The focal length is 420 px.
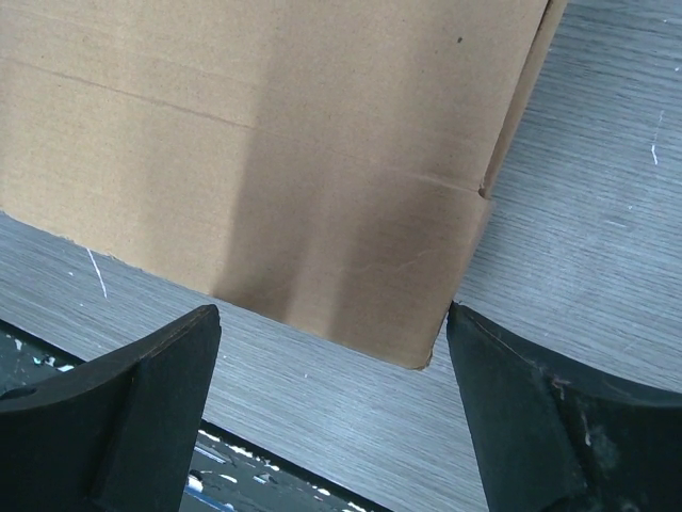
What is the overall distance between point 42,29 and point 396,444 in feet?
0.836

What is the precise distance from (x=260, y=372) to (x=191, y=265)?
13.5cm

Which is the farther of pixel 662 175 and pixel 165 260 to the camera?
pixel 662 175

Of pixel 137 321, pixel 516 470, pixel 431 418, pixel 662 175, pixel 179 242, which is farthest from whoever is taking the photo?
pixel 137 321

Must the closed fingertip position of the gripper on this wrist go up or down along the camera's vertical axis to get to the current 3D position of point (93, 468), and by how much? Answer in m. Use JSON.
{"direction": "down", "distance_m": 0.019}

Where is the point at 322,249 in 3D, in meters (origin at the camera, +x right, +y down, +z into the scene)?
(-0.004, -0.004, 0.133)

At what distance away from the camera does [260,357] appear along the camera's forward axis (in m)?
0.258

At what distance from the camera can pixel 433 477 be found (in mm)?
247

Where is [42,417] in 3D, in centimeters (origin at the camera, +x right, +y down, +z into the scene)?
(-4.3, 2.3, 6.1)

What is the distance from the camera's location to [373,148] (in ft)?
0.401

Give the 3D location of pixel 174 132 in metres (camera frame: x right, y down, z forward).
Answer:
(-0.053, -0.042, 0.137)

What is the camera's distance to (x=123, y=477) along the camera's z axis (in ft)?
0.274

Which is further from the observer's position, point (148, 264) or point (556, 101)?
point (556, 101)

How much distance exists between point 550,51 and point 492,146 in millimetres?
86

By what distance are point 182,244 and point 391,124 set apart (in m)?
0.080

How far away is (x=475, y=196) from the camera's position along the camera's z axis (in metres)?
0.118

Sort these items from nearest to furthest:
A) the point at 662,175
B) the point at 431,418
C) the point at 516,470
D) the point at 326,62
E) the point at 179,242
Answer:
the point at 516,470, the point at 326,62, the point at 179,242, the point at 662,175, the point at 431,418

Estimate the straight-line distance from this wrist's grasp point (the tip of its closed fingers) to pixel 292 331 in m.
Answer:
0.101

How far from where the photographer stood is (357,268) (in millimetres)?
131

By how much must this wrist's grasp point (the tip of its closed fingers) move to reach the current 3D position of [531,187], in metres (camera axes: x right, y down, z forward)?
(0.088, -0.050, 0.034)

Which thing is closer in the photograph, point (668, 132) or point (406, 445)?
point (668, 132)

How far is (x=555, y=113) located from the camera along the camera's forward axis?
0.172m

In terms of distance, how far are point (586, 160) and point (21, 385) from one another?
0.425 meters

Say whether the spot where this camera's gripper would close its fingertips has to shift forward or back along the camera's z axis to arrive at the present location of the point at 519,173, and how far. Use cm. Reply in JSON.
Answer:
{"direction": "forward", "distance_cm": 3.4}

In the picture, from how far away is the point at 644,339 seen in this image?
0.188 metres

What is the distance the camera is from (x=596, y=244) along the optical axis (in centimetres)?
18.2

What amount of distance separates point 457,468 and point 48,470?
227 mm
